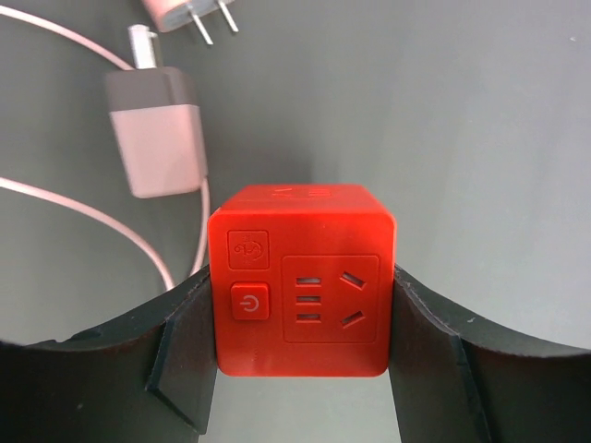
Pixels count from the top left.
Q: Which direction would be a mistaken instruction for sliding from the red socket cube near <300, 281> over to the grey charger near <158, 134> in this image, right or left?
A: right
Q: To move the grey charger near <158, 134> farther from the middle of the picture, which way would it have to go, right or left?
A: left
